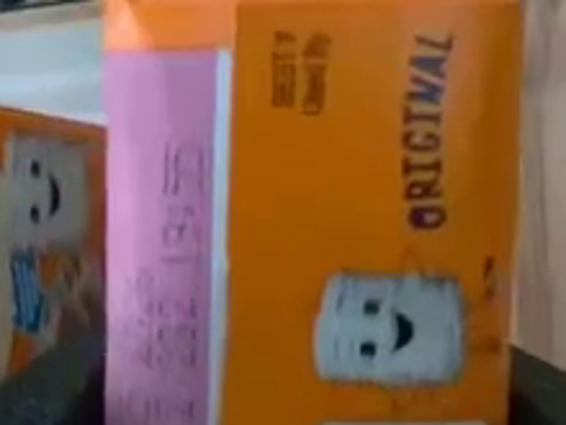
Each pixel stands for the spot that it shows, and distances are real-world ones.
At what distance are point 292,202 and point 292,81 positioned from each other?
0.011 metres

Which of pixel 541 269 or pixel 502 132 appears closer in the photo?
pixel 502 132

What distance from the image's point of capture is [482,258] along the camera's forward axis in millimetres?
78

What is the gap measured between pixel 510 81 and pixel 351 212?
0.74 inches

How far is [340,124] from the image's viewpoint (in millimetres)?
76

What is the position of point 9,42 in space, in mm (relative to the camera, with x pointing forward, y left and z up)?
(231, 78, 48)

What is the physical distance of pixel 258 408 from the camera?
7.7 cm

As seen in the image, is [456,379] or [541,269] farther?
[541,269]

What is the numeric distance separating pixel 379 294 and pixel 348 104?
17 mm

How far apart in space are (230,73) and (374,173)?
16 millimetres

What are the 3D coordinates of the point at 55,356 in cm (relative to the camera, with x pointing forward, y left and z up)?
(9.1, 2.5, -1.6)

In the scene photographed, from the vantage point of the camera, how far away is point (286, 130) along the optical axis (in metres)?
0.076

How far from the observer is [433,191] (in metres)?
0.077

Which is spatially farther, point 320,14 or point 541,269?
point 541,269

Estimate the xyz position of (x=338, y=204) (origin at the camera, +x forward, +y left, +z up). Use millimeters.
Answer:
(76, -5, 1)

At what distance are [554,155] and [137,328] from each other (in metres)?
0.277

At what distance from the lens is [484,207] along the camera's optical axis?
78mm

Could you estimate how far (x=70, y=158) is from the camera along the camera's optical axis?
0.193 meters

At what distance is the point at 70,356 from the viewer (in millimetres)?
90

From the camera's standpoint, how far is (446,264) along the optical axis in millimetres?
78

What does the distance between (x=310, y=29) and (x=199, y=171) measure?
16 millimetres
